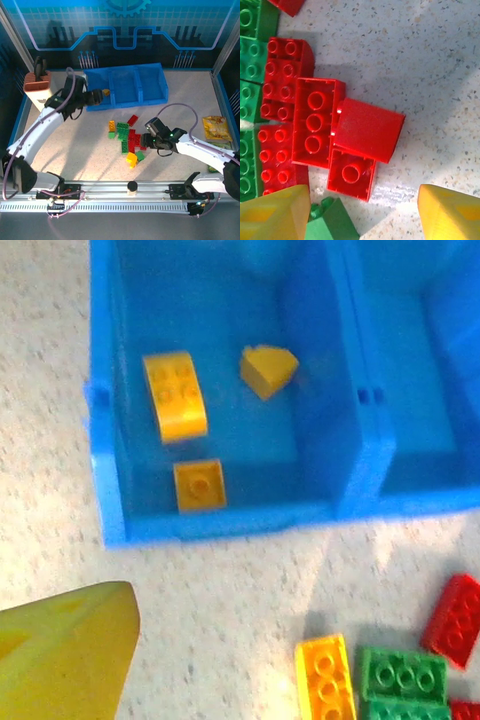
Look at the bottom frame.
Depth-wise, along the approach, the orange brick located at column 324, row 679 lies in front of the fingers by 5 in.
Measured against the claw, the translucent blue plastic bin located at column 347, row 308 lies right.
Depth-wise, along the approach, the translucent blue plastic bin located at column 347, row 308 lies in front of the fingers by 9 in.
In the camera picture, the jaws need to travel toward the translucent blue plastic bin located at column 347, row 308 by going up.
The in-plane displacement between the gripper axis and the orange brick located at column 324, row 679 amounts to 0 in right and 8 in down.
